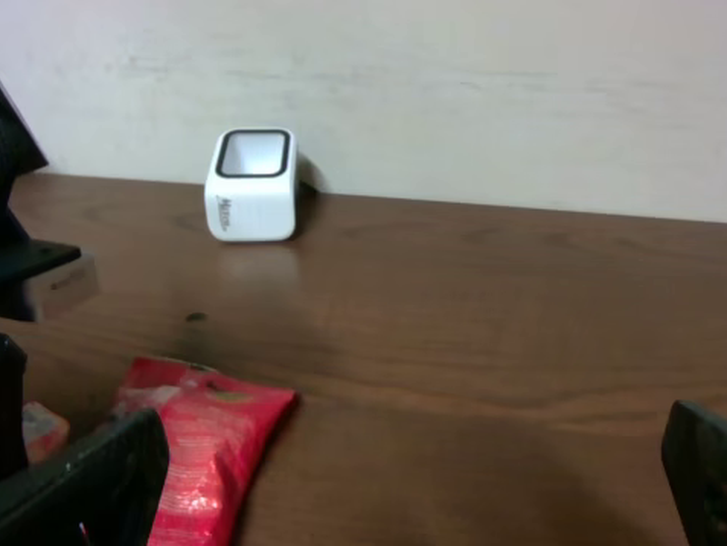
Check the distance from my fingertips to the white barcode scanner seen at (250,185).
42.9 centimeters.
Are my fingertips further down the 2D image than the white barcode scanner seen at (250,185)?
Yes.
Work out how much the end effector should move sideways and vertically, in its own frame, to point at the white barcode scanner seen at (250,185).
Left by 15.4 centimeters, down by 5.3 centimeters.
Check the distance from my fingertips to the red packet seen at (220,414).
20.5 centimeters.
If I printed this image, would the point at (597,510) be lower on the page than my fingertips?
Yes.
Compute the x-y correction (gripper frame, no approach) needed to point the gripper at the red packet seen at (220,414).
Left by 10.2 centimeters, down by 11.2 centimeters.
